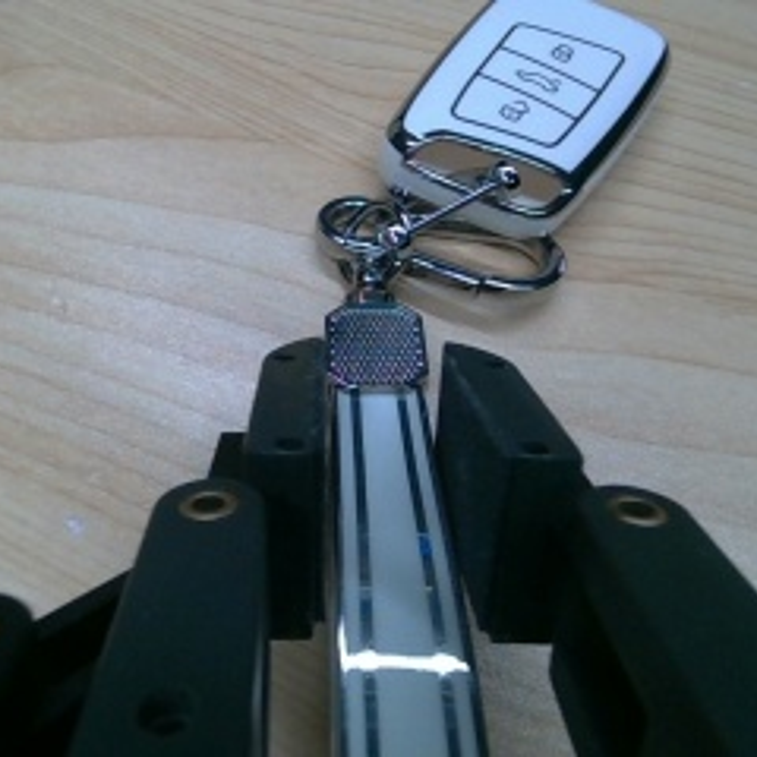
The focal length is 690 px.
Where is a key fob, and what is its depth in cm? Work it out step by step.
Location: (537, 86)
Opposite edges: (445, 50), (604, 169)
Size in the image = √((604 − 445)² + (169 − 50)²) = 199 px
Actual size ≈ 3.8 cm
Distance from the camera = focal length × actual size ÷ size in the image = 690 × 3.8 ÷ 199 = 13.2 cm
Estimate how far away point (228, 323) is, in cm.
12.3
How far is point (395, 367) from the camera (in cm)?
9.4
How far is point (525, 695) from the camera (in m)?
0.098
